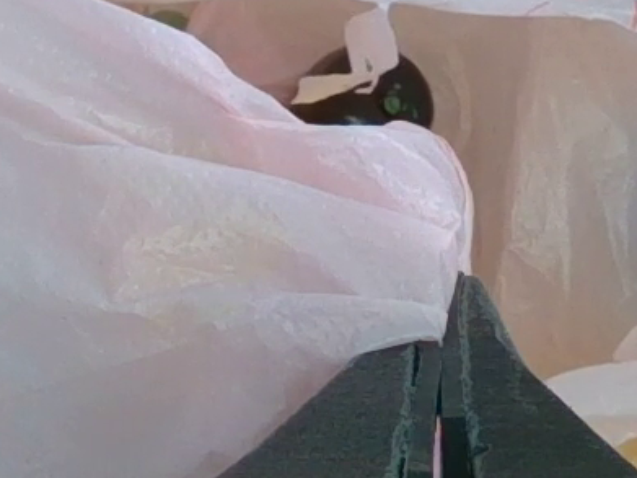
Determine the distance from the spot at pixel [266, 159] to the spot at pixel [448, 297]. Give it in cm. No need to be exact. 3 centimeters
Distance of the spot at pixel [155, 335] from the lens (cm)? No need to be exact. 13 centimeters
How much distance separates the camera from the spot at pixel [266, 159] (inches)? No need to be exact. 5 inches
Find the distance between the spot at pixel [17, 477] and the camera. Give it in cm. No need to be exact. 14 centimeters
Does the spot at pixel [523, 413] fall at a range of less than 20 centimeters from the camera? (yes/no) yes
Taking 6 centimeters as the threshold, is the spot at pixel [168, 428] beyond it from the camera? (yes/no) yes
